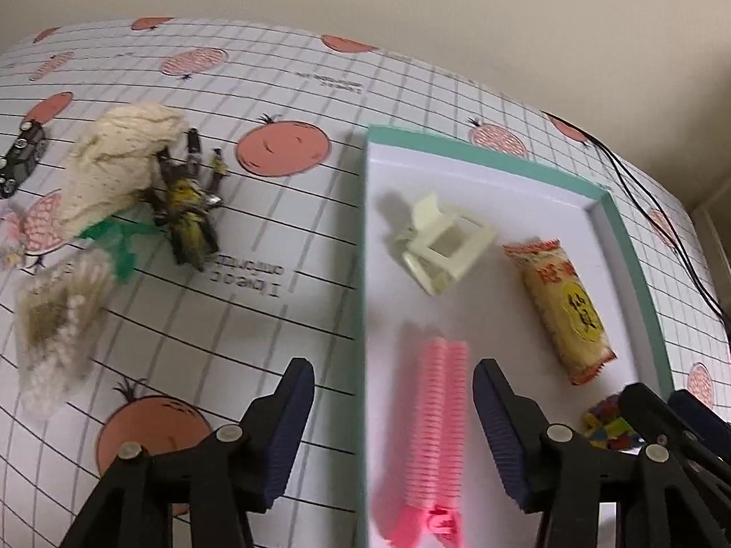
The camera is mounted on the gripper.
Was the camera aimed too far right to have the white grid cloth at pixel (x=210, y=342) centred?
Yes

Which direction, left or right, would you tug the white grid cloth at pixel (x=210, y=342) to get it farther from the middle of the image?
Left

